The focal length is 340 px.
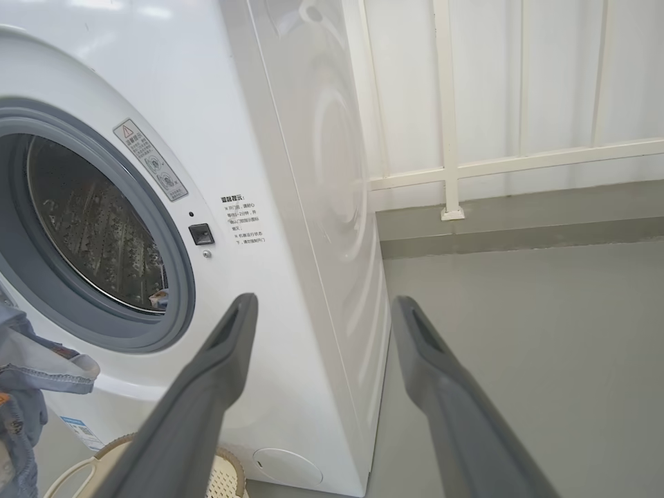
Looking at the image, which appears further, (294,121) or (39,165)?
(39,165)

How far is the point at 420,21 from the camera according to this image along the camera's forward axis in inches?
26.58

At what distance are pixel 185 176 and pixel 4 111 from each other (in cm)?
17.7

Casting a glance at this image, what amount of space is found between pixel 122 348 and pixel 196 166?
0.283m

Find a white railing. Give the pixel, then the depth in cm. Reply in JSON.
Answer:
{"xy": [449, 138], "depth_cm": 78.0}

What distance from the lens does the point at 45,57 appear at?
0.230 meters

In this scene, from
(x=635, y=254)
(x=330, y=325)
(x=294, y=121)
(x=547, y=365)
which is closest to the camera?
(x=294, y=121)

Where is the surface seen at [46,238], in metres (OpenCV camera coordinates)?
(-0.368, -0.014, 0.412)

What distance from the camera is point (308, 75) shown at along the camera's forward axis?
0.973 feet

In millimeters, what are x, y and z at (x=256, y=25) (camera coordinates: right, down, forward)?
(-47, -142, 211)

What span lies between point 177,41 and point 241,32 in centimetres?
3.8

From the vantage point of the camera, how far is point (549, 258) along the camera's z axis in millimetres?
759

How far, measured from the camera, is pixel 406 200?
91.8 centimetres

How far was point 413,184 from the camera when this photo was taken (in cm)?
84.6

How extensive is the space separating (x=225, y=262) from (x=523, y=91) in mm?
752

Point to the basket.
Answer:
(225, 460)

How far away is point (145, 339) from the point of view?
0.369 metres

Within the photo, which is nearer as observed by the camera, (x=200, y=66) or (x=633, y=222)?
(x=200, y=66)

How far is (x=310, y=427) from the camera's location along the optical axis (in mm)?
361
